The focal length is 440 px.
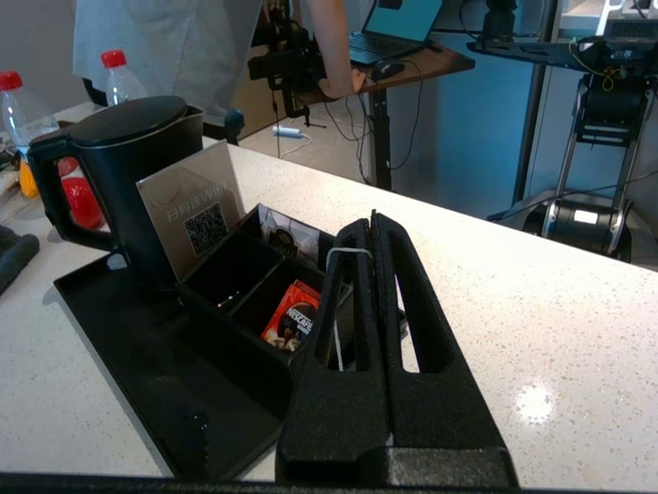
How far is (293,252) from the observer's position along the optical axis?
0.454 metres

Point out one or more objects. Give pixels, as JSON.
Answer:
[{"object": "thin pale thread", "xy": [356, 251]}]

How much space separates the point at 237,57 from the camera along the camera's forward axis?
1129 mm

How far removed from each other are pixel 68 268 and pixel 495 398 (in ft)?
1.805

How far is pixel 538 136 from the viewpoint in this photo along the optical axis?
1.462 m

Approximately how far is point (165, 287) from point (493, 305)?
0.363m

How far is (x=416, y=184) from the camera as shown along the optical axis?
1858 millimetres

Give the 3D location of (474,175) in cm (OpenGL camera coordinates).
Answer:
(55.3, 27.1, -167.2)

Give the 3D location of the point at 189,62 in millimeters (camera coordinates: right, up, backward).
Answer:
(-329, 436, -1043)

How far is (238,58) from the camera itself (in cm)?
113.6

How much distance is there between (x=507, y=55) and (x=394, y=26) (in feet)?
1.281

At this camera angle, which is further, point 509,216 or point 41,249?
point 509,216

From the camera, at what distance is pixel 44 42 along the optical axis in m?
1.889

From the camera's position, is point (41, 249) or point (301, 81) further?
point (301, 81)

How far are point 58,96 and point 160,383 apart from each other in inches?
80.85

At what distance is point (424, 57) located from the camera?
1252 mm

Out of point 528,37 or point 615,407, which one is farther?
point 528,37

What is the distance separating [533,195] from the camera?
1.488 metres
